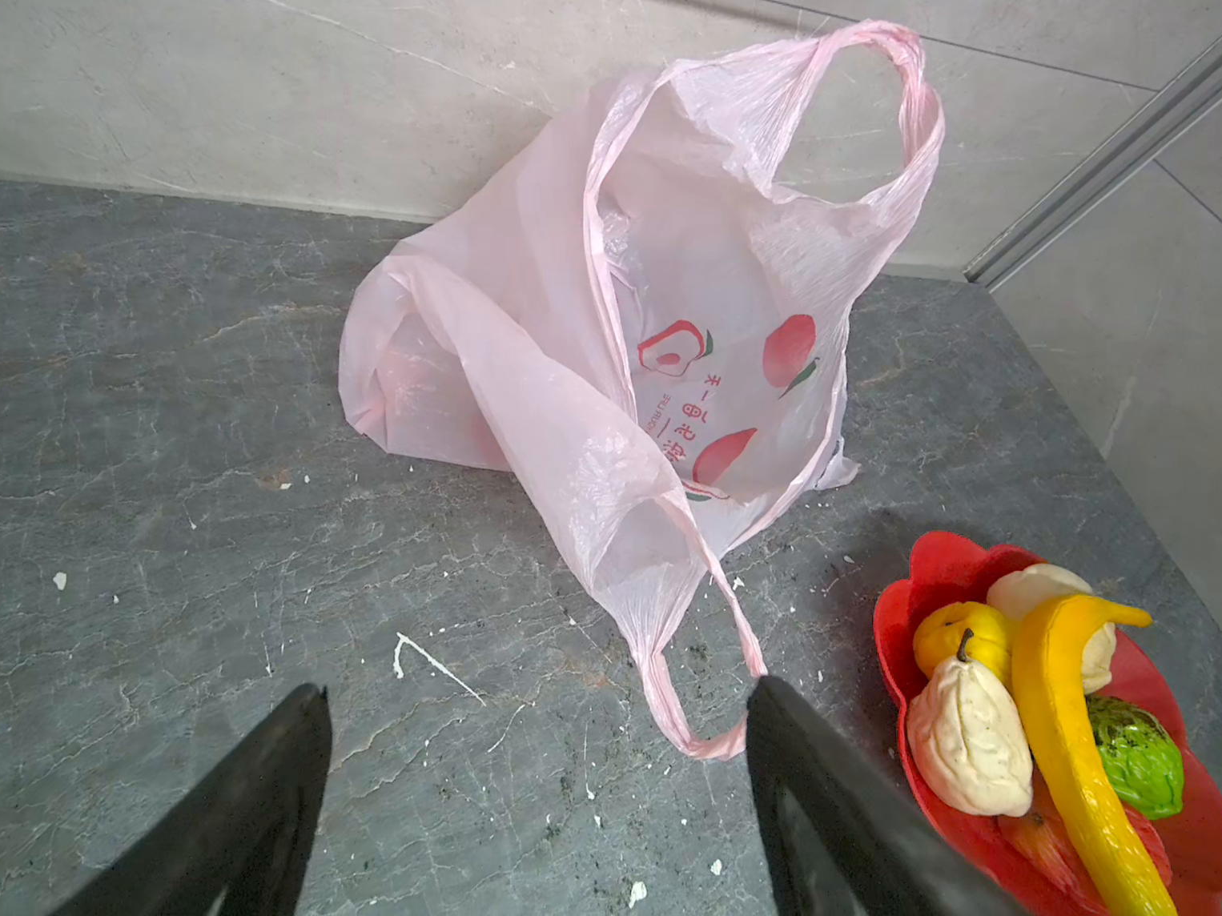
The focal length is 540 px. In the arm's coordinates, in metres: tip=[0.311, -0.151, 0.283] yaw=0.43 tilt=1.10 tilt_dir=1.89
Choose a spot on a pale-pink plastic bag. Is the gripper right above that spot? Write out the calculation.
Pale-pink plastic bag: at (597, 337)
Where the gripper would land: (438, 794)
Error right in the image ≈ 0.068 m
Error up in the image ≈ 0.215 m
Image right, in the arm's axes = (cos(yaw), sin(yaw)) = (cos(0.43), sin(0.43)) = (0.909, 0.417)
Image up, in the arm's axes = (-sin(yaw), cos(yaw)) = (-0.417, 0.909)
Move = error right × image right + error up × image up = 0.068 × (0.909, 0.417) + 0.215 × (-0.417, 0.909) = (-0.028, 0.224) m
New position = tip + move = (0.311, -0.151) + (-0.028, 0.224) = (0.283, 0.073) m
Length of the move = √((-0.028)² + 0.224²) = 0.226 m
Lined up (within 0.02 m)? 0.226 ≥ 0.02, so no
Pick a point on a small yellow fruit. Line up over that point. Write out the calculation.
Small yellow fruit: at (938, 633)
Where the gripper would land: (438, 794)
Error right in the image ≈ 0.355 m
Error up in the image ≈ 0.089 m
Image right, in the arm's axes = (cos(yaw), sin(yaw)) = (cos(0.43), sin(0.43)) = (0.909, 0.417)
Image up, in the arm's axes = (-sin(yaw), cos(yaw)) = (-0.417, 0.909)
Move = error right × image right + error up × image up = 0.355 × (0.909, 0.417) + 0.089 × (-0.417, 0.909) = (0.286, 0.229) m
New position = tip + move = (0.311, -0.151) + (0.286, 0.229) = (0.597, 0.078) m
Length of the move = √(0.286² + 0.229²) = 0.366 m
Lined up already (within 0.02 m)? 0.366 ≥ 0.02, so no
